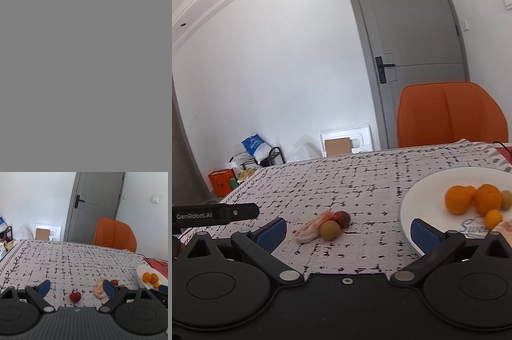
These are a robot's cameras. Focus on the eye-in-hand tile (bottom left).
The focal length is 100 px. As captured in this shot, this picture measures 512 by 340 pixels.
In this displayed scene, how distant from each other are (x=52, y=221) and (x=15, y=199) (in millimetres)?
819

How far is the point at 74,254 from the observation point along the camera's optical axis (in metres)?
0.373

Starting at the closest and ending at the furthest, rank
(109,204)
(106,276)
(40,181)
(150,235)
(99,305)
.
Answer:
(99,305) → (106,276) → (150,235) → (40,181) → (109,204)

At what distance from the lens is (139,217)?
3.602 ft

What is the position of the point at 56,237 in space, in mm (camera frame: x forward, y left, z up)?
(1615, 473, 334)

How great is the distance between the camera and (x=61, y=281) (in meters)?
0.230

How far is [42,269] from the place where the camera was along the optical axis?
0.825 ft

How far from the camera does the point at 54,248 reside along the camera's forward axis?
1.259ft

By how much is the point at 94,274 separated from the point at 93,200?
5.063ft

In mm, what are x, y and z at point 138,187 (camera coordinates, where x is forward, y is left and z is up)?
(1014, -855, 1046)

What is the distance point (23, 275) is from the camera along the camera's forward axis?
21.2cm

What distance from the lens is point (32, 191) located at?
3.717ft

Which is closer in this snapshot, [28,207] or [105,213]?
[28,207]

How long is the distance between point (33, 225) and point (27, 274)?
152.9cm

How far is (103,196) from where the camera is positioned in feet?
4.704

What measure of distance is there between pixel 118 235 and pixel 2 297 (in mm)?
886

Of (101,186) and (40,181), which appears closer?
(40,181)

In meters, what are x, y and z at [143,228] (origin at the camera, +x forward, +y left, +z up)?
(1.040, -0.781, 0.357)

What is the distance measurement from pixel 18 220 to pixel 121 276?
1762mm

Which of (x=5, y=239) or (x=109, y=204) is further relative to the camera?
(x=109, y=204)

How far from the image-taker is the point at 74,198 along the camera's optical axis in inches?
53.93

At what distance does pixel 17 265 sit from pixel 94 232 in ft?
5.283

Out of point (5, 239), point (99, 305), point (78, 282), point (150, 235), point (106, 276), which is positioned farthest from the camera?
point (5, 239)
